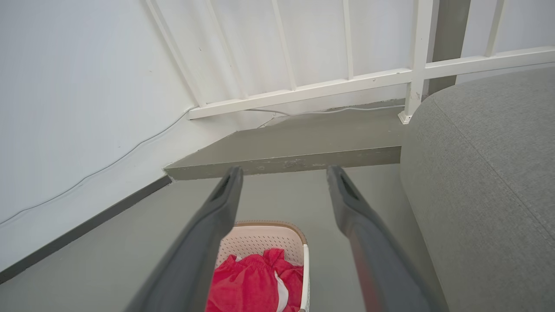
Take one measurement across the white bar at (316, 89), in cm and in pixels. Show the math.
True size ~ 80.8 cm
Endpoints: (189, 111), (411, 74)
Size in the image = sqrt((411 - 189)**2 + (111 - 74)**2) = 225 px
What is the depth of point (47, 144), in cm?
65.7
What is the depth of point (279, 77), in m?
0.959
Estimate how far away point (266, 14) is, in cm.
81.5
